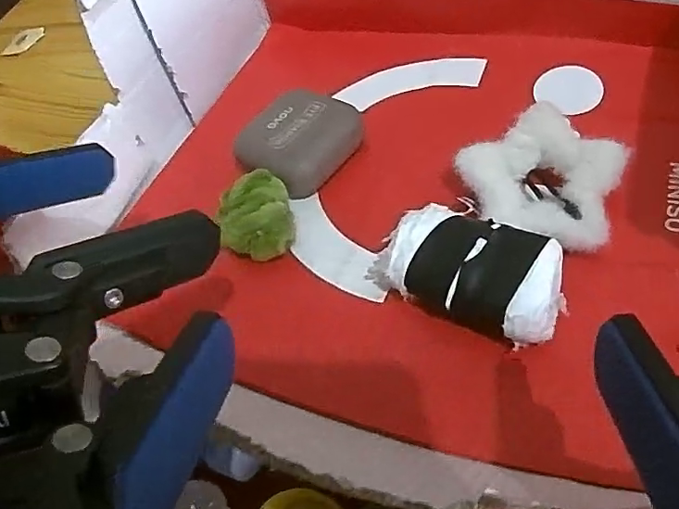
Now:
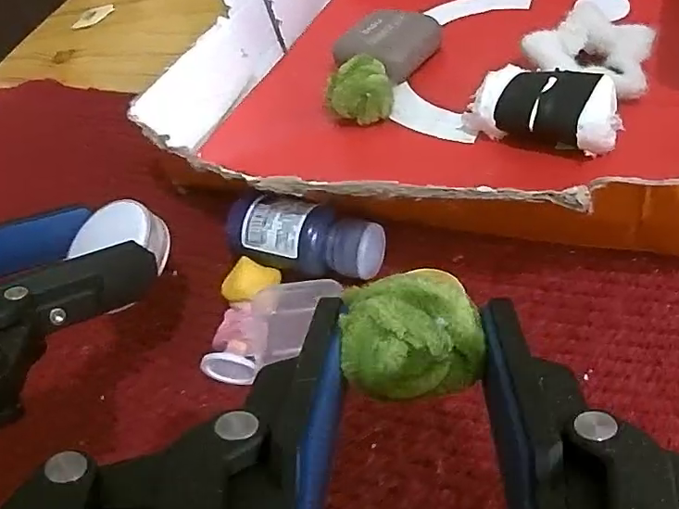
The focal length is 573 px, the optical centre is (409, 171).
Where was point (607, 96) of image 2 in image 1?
[549, 273]
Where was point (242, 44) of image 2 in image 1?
[137, 131]
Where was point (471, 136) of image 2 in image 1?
[382, 292]
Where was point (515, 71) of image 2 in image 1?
[439, 215]
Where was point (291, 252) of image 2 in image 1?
hidden
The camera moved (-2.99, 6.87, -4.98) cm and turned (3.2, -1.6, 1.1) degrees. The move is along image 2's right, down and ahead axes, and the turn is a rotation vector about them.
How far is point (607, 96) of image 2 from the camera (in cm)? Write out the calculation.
In image 1: (549, 273)
Lens distortion: too large to triangulate
Depth by eye ≈ 21.3 cm
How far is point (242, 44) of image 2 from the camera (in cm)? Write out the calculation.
In image 1: (137, 131)
Lens distortion: too large to triangulate
Depth by eye ≈ 30.8 cm
